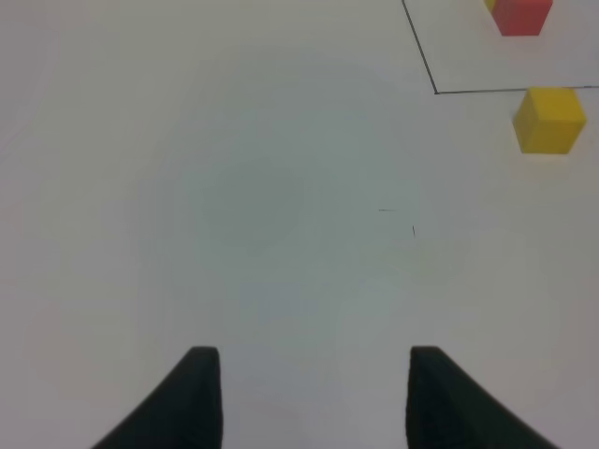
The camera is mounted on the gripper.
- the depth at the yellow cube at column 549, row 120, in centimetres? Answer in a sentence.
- The yellow cube at column 549, row 120 sits 38.6 centimetres from the camera.
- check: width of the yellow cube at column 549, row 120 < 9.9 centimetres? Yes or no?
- yes
